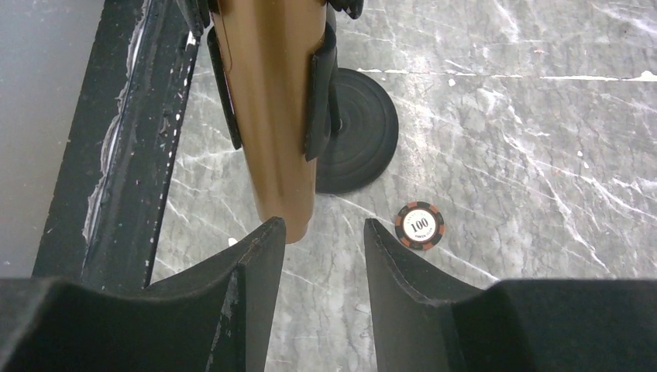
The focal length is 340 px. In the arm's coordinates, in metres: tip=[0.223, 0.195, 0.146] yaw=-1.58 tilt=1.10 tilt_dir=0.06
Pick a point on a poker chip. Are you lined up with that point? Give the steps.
Poker chip: pixel (418, 221)
Where the gripper would land if it went straight down: (349, 243)
Gap right in the picture: about 0.059 m
Gap up in the picture: about 0.018 m
Picture right, in the arm's axes = (cos(yaw), sin(yaw)) = (cos(-1.58), sin(-1.58)) = (-0.009, -1.000)
Picture up, in the arm's axes = (-sin(yaw), cos(yaw)) = (1.000, -0.009)
Move = gap right * picture right + gap up * picture up = 0.059 * (-0.009, -1.000) + 0.018 * (1.000, -0.009) = (0.017, -0.059) m
Target = tip + move = (0.223, 0.195) + (0.017, -0.059) = (0.240, 0.136) m
Distance to move = sqrt(0.017^2 + (-0.059)^2) = 0.061 m
Lined up (within 0.02 m)? 0.061 >= 0.02, so no
